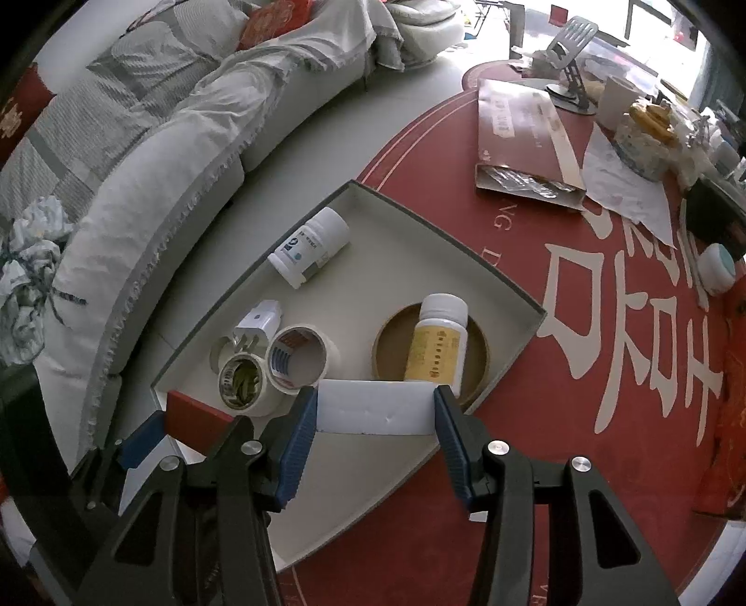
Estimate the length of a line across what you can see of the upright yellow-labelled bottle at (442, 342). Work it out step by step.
Actual size ≈ 3.3 cm
Edge pixels: (412, 337), (466, 347)
Size in pixels = √((466 − 412)² + (347 − 337)²) = 55 px
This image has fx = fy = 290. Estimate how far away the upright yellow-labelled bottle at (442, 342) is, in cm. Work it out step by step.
Distance = focal length × actual size ÷ size in pixels = 290 × 3.3 ÷ 55 = 17.4 cm
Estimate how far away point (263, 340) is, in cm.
21.3
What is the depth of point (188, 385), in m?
0.237
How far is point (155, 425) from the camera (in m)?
0.145
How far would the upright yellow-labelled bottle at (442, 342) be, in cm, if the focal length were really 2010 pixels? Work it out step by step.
Distance = focal length × actual size ÷ size in pixels = 2010 × 3.3 ÷ 55 = 120.6 cm
